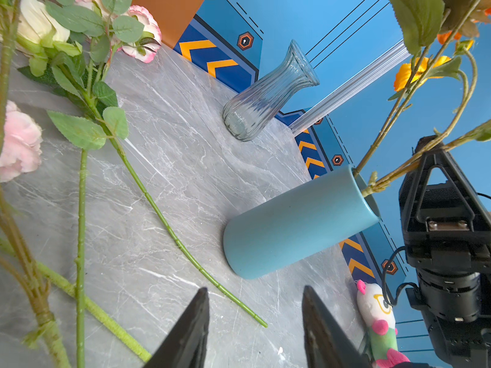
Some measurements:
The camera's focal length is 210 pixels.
**Question:** Seen from the wrist camera, is moving the blue vase at (316, 215) toward the stem at (80, 304) a move to the right or to the left?
**Answer:** left

**Question:** Which vertical direction in the image is the stem at (80, 304) from the blue vase at (316, 215)? Answer up or down.
**Answer:** down

